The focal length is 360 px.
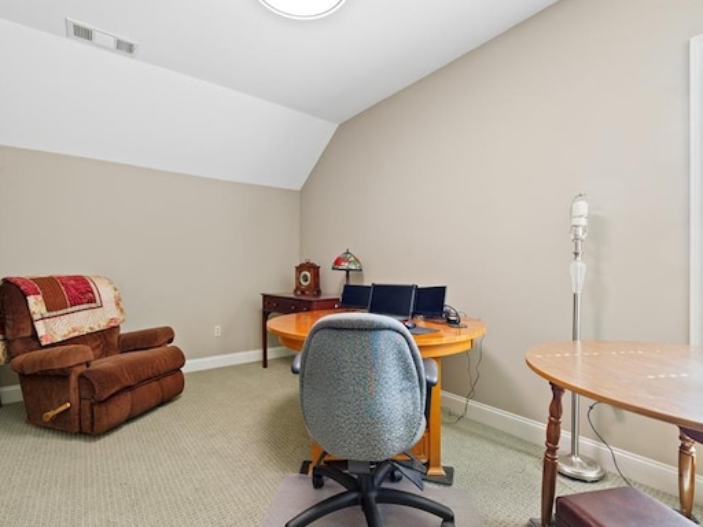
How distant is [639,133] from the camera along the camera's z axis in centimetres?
190

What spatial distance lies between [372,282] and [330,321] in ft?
7.25

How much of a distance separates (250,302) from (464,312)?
247cm

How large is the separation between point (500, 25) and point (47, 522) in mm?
3566

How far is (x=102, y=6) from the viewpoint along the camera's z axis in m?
2.08

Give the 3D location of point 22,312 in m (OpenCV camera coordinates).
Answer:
(-2.20, 0.33, 2.32)

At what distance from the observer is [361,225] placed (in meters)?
3.60

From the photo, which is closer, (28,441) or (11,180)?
(28,441)

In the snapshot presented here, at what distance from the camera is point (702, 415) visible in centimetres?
87

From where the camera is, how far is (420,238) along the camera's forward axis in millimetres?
3002

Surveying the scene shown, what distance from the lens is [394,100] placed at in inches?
128

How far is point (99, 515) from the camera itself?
1.52 meters

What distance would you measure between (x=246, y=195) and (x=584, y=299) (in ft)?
11.0

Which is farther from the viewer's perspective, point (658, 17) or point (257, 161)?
point (257, 161)

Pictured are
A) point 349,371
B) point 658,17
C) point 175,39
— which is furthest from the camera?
point 175,39

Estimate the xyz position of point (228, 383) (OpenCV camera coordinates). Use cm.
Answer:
(-115, 112, 332)

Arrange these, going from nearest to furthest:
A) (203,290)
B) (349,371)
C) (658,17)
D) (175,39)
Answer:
(349,371), (658,17), (175,39), (203,290)

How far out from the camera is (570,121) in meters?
2.15

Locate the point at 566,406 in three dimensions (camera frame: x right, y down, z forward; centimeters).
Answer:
(122, 82, 213)

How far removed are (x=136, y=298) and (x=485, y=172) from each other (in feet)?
10.6

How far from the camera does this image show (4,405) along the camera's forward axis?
2.69m

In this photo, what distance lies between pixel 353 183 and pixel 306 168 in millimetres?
861

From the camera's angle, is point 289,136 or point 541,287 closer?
point 541,287
